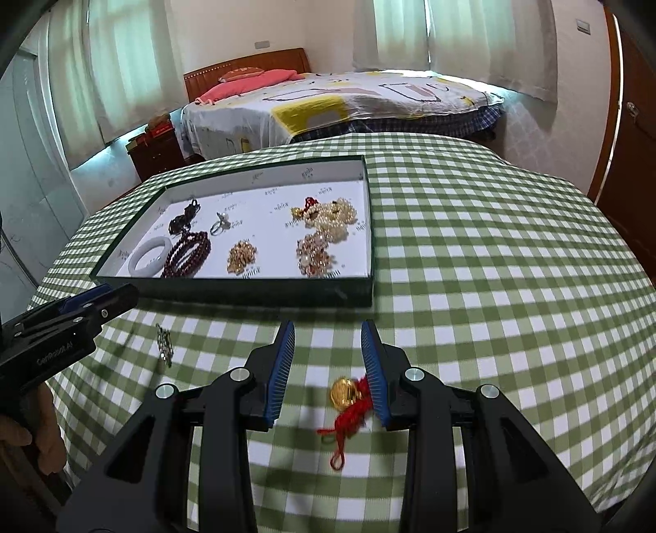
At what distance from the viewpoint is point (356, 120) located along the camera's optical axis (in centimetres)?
65.0

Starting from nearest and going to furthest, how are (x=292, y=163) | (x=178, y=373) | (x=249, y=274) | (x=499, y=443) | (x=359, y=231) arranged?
(x=499, y=443), (x=178, y=373), (x=249, y=274), (x=359, y=231), (x=292, y=163)

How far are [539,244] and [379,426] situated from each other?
0.826ft

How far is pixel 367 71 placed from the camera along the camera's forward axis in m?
1.664

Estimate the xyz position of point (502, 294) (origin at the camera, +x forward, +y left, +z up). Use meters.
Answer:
(0.175, -0.146, -0.026)

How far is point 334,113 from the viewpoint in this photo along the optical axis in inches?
23.88

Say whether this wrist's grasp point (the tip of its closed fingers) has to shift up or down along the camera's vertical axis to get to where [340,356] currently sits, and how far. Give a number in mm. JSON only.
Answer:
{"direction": "down", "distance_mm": 25}

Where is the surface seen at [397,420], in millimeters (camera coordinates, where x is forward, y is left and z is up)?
(63, -20, -46)

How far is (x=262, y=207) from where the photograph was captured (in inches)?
12.07

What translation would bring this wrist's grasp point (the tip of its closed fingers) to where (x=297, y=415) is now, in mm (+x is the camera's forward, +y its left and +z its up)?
(6, 20, -56)

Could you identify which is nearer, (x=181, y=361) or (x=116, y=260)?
(x=181, y=361)

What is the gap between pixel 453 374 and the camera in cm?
14.0

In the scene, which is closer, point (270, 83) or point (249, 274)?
point (249, 274)

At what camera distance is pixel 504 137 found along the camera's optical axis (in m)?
1.175

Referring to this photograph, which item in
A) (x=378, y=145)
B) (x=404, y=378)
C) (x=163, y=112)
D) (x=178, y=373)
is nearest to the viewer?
(x=404, y=378)

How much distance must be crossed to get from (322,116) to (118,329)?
651 millimetres

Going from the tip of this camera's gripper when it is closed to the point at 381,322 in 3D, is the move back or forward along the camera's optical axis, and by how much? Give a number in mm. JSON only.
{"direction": "forward", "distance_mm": 47}

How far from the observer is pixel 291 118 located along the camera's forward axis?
21.96 inches

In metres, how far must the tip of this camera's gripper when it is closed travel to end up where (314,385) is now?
0.046

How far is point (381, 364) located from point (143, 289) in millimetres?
237

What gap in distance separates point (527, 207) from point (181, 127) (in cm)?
259.0

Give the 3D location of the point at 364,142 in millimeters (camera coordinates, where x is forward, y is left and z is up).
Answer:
(480, -76, 253)

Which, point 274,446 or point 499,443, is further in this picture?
point 274,446

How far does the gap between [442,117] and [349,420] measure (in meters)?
1.103

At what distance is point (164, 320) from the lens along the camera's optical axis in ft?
0.645

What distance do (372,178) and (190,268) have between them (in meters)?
0.257

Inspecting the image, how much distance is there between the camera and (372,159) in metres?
0.366
